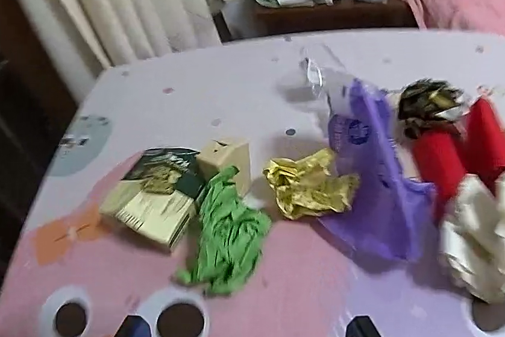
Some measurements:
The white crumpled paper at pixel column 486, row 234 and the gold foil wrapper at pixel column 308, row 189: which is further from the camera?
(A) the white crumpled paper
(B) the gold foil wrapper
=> B
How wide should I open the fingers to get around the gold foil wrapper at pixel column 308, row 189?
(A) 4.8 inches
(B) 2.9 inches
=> B
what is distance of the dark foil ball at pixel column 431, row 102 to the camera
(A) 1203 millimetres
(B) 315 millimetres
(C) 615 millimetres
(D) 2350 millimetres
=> B
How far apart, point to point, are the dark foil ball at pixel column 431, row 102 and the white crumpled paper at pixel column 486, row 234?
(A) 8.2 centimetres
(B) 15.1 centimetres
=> B
